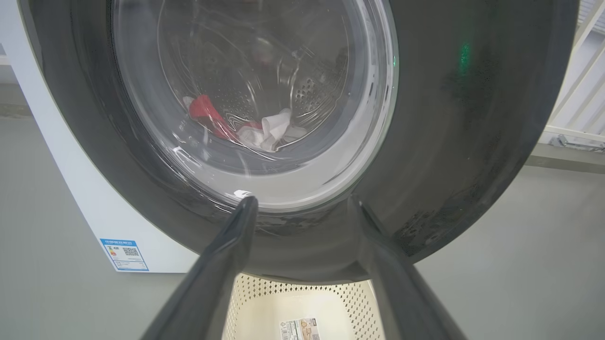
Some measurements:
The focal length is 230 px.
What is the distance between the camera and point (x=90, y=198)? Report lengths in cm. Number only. 36.4
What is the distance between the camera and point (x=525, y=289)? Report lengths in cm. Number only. 60.0
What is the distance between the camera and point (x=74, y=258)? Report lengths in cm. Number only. 51.6
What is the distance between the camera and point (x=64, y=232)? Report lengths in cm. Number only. 56.4
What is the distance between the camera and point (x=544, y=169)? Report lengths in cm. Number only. 102.3
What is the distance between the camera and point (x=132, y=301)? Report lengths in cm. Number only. 46.4
